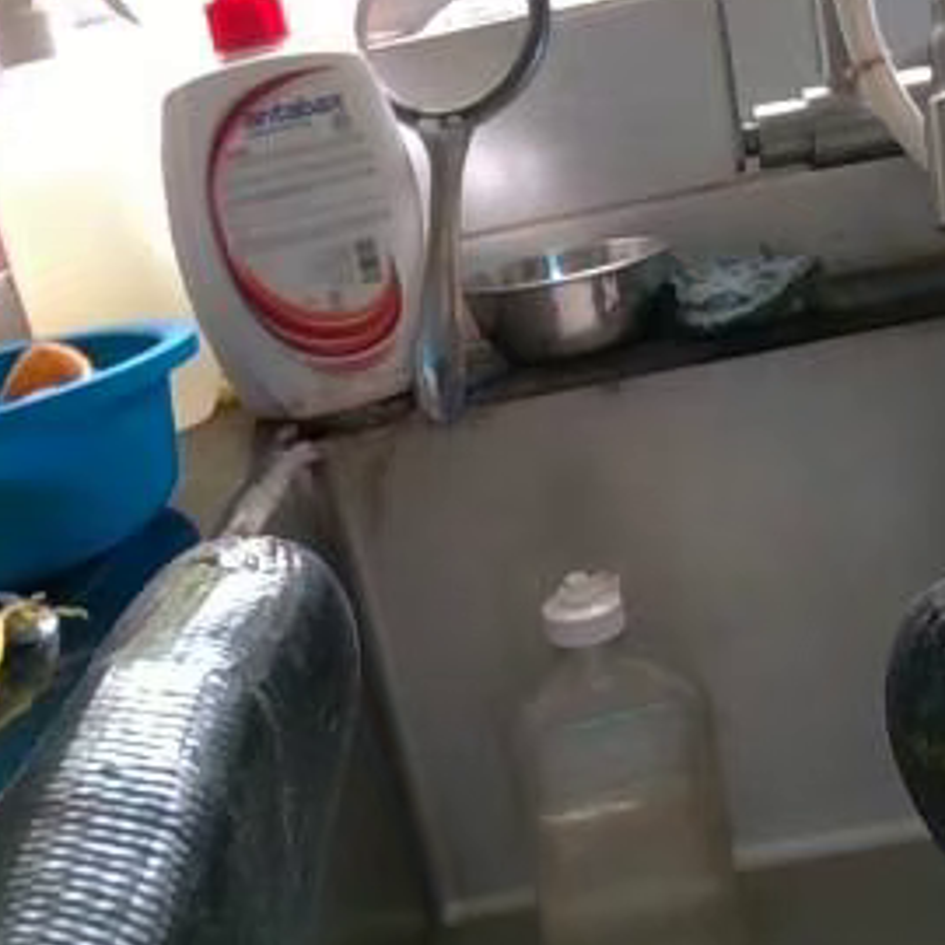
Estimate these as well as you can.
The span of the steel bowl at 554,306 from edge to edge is 7.3cm.
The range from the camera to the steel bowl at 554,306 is 52.9cm.
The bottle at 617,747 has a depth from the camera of 50.8cm.
